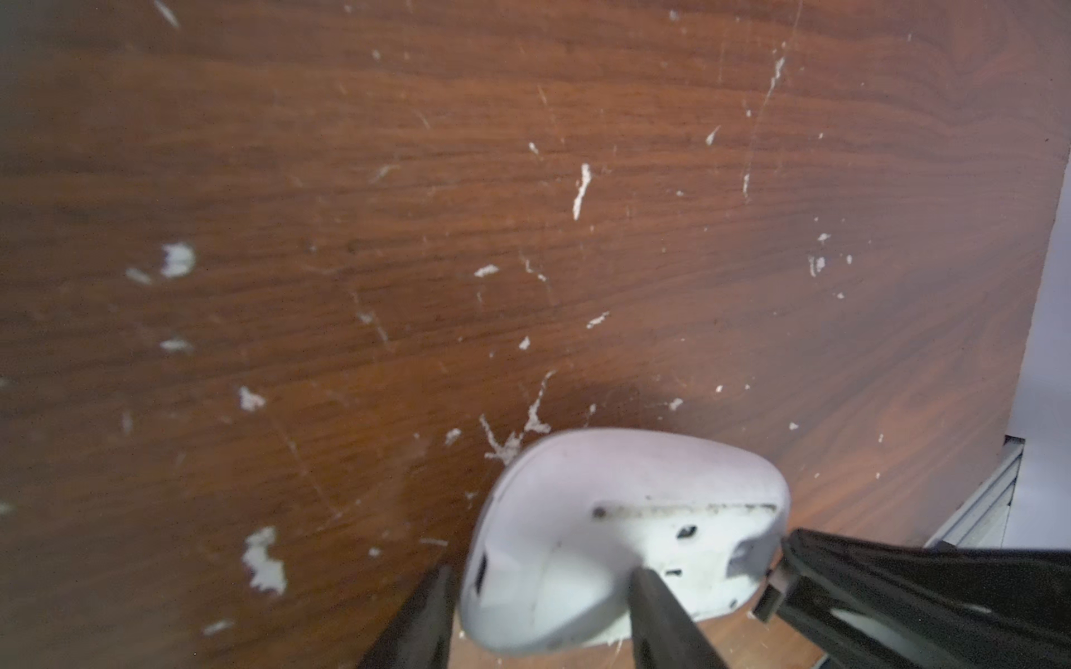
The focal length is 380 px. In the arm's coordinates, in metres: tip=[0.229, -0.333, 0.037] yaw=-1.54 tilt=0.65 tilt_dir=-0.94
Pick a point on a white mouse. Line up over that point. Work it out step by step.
White mouse: pixel (604, 503)
Going straight down, the gripper lands at: (536, 566)
Gap right in the picture ≈ 0.014 m
Gap up in the picture ≈ 0.017 m
Picture right, in the arm's axes = (cos(yaw), sin(yaw)) = (cos(-1.54), sin(-1.54)) = (0.031, -1.000)
Picture up, in the arm's axes = (-sin(yaw), cos(yaw)) = (1.000, 0.031)
Move = gap right * picture right + gap up * picture up = 0.014 * (0.031, -1.000) + 0.017 * (1.000, 0.031) = (0.017, -0.013) m
New position = tip + move = (0.229, -0.333) + (0.017, -0.013) = (0.246, -0.346) m
Length of the move = sqrt(0.017^2 + (-0.013)^2) = 0.021 m
Already lined up (within 0.02 m)? 0.021 >= 0.02, so no
